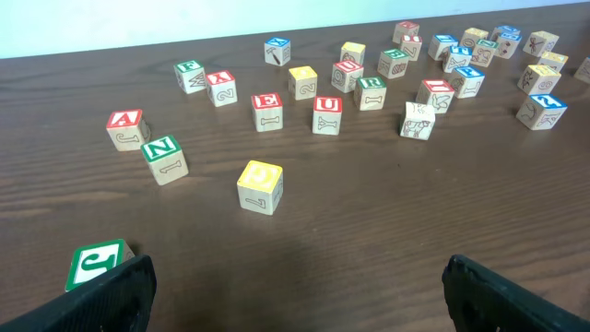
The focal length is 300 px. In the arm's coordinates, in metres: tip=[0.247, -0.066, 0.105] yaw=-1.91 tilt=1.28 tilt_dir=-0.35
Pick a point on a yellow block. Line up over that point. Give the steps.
Yellow block: at (260, 187)
Where the gripper would land: below the picture
Error right in the picture ~ -0.025 m
Error up in the picture ~ 0.114 m
Picture right, in the arm's axes = (cos(yaw), sin(yaw)) = (cos(-1.91), sin(-1.91)) = (-0.333, -0.943)
Picture up, in the arm's axes = (-sin(yaw), cos(yaw)) = (0.943, -0.333)
Move = error right * picture right + error up * picture up = -0.025 * (-0.333, -0.943) + 0.114 * (0.943, -0.333) = (0.116, -0.014) m
New position = tip + move = (0.247, -0.066) + (0.116, -0.014) = (0.363, -0.080) m
Distance to move = sqrt(0.116**2 + (-0.014)**2) = 0.117 m
Lined up before the move (within 0.02 m)? 0.117 >= 0.02, so no
